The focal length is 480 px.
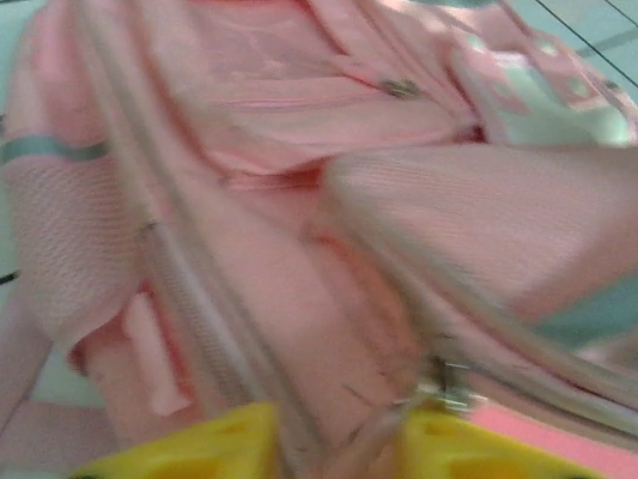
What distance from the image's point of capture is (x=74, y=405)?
0.20 meters

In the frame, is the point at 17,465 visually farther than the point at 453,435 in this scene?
Yes

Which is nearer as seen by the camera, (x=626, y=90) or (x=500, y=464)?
(x=500, y=464)

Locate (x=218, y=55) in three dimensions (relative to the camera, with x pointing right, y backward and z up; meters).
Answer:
(-0.045, -0.214, 0.082)

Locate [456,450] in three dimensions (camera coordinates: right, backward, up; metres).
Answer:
(0.021, -0.071, -0.032)

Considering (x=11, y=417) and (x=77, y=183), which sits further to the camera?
(x=11, y=417)

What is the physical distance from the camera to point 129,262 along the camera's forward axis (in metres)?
0.14

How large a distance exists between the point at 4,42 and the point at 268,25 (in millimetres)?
184

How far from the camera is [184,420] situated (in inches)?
4.92

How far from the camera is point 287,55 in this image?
0.23 meters

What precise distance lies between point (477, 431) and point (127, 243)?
0.380 feet

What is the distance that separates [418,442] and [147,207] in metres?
0.11

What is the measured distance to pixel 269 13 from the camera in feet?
0.80

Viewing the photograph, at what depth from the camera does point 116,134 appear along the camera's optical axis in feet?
0.54

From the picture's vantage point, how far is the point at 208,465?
70mm

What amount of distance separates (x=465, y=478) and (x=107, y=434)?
0.17 metres

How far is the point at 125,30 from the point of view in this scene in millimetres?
205

